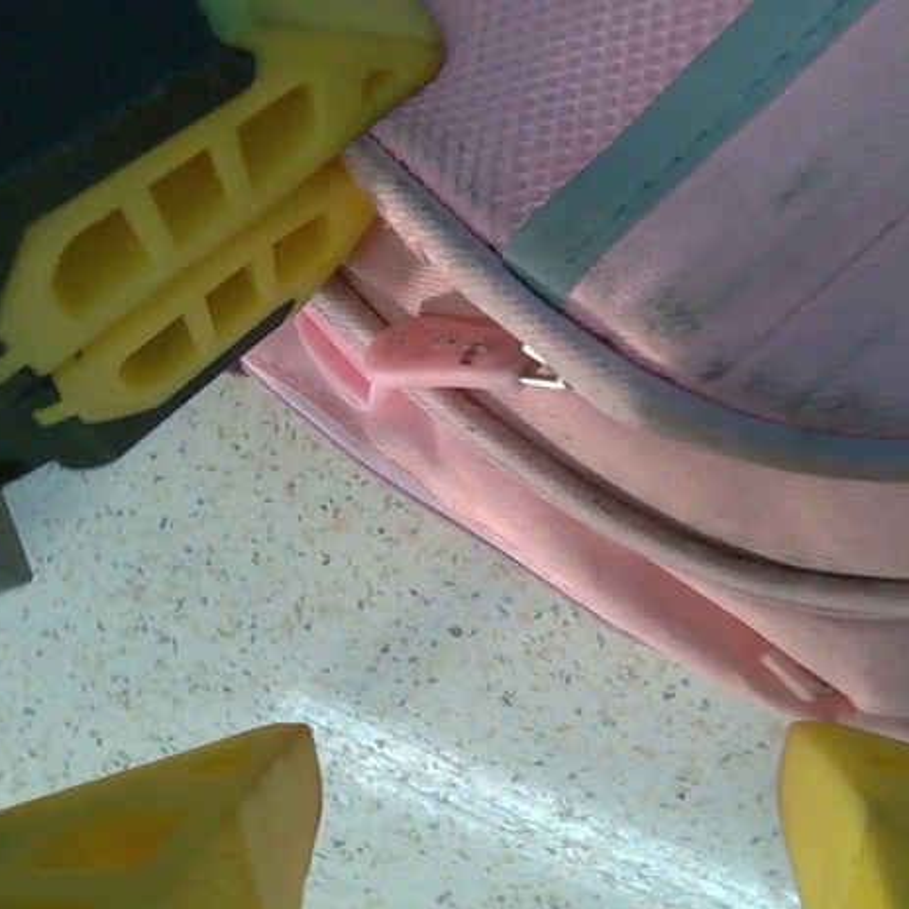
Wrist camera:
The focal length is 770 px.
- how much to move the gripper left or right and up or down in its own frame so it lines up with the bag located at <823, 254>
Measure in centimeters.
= right by 3.0, up by 5.7
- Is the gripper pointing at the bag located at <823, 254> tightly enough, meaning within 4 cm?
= No.
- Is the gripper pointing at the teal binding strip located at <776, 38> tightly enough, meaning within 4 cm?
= No.
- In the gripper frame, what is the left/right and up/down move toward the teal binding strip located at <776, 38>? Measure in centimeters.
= right by 2.5, up by 7.9
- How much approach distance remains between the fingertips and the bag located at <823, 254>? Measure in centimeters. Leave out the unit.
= 1.9
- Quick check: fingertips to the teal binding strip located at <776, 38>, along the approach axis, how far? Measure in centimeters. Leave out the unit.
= 3.0
